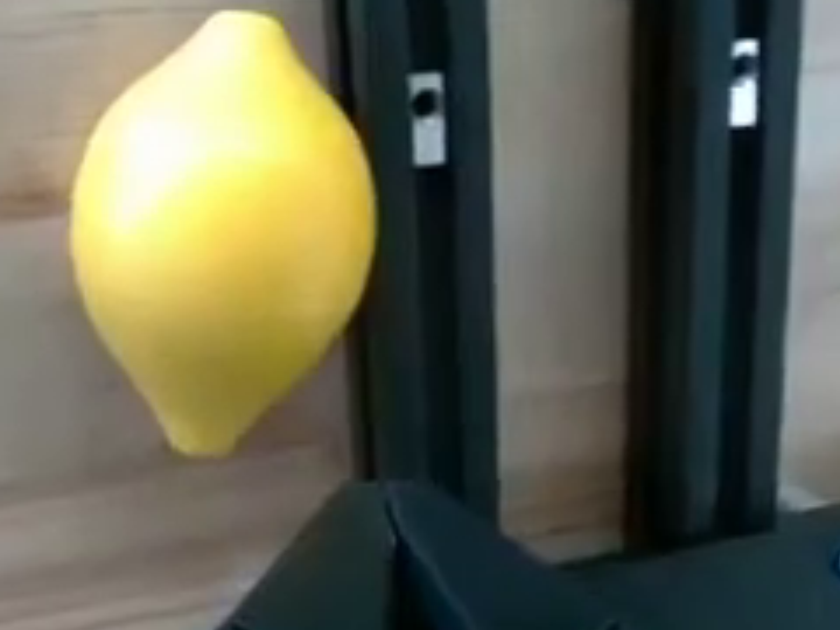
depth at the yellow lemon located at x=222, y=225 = 15 cm.
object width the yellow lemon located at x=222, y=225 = 5 cm.
